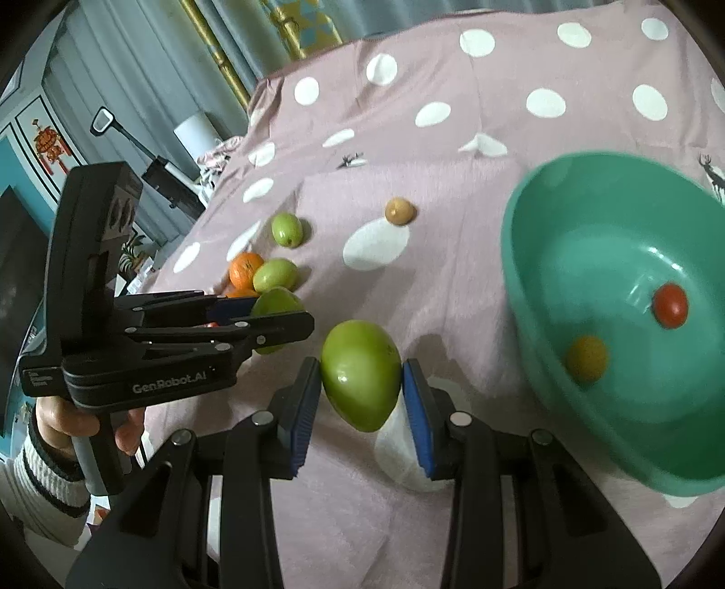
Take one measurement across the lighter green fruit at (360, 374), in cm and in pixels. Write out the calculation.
True size ≈ 4.9 cm
Opposite edges: (360, 320), (360, 432)
Apparent size = 432 - 320 = 112 px
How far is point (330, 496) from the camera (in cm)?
12.5
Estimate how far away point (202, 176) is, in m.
0.68
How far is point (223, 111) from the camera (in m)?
0.97
